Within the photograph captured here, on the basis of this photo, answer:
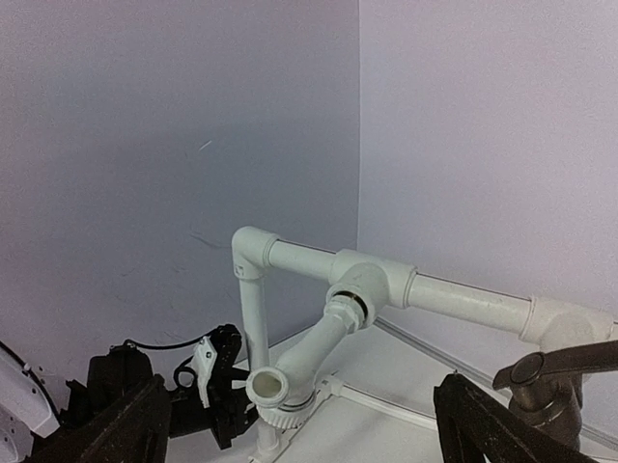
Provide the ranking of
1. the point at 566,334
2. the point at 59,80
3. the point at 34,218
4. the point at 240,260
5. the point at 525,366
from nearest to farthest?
the point at 525,366 < the point at 566,334 < the point at 240,260 < the point at 59,80 < the point at 34,218

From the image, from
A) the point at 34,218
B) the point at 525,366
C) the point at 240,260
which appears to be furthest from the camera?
the point at 34,218

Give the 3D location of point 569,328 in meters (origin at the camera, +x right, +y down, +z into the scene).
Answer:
(0.168, 0.061, 0.156)

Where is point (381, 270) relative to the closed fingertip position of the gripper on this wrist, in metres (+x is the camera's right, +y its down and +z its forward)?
(0.055, -0.024, 0.137)

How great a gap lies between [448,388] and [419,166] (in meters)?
0.612

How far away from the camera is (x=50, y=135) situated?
1.192 feet

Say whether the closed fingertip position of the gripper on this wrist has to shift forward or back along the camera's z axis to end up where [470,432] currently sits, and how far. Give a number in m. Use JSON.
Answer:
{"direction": "back", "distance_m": 0.019}

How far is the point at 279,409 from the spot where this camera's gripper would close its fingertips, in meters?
0.100

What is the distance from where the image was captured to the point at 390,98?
2.132ft

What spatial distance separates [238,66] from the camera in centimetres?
51.4

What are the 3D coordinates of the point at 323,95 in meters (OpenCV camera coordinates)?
(0.043, -0.281, 0.642)

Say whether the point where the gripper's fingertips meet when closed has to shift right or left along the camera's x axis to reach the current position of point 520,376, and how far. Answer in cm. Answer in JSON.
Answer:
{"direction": "right", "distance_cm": 8.3}

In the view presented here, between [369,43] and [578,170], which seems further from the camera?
[369,43]

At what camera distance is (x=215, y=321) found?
63.4cm

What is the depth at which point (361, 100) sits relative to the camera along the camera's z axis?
0.708 m

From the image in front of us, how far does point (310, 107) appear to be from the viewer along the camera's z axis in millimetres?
633

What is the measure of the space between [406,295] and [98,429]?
0.205m

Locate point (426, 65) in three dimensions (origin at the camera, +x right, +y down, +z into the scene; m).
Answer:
(0.242, -0.325, 0.560)

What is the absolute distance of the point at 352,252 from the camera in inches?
10.11

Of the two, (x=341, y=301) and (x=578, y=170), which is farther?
(x=578, y=170)

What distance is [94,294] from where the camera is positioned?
46.5cm

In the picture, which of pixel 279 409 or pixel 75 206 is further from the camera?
pixel 75 206

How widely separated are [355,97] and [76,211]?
60.1cm

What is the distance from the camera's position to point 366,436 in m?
0.488

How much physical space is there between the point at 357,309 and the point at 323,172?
1.733ft

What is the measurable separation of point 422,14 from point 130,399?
0.713 metres
